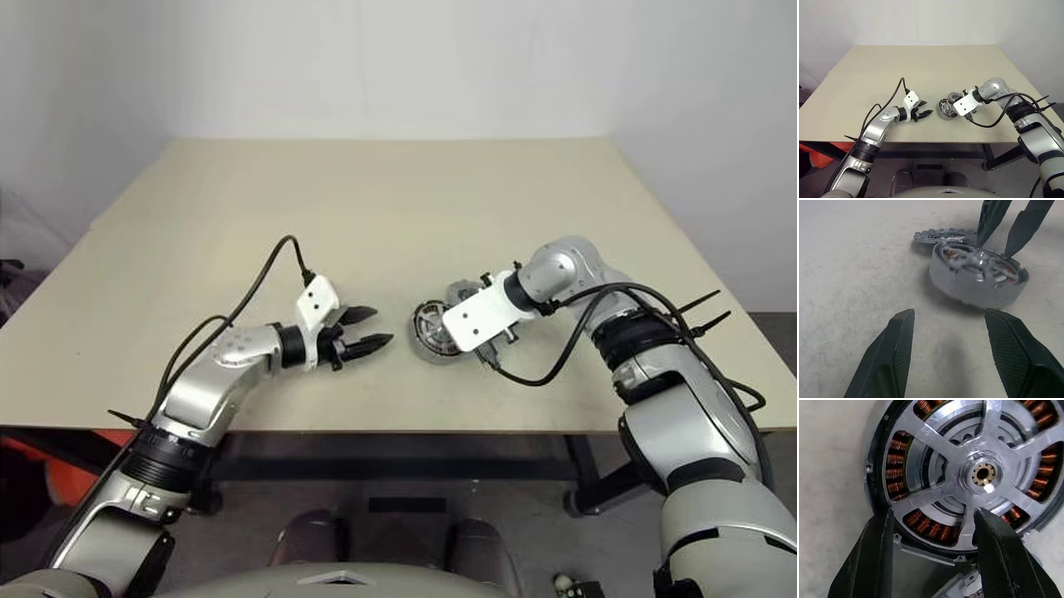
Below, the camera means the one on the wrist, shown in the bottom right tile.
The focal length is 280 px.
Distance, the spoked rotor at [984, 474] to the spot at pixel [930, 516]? 0.028 meters
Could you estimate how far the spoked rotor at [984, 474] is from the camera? 0.112 meters
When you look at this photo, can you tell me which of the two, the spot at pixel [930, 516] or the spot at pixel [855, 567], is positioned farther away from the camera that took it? the spot at pixel [930, 516]
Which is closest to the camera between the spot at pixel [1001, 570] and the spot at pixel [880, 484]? the spot at pixel [1001, 570]
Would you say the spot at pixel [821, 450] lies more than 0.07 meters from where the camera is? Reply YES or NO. YES
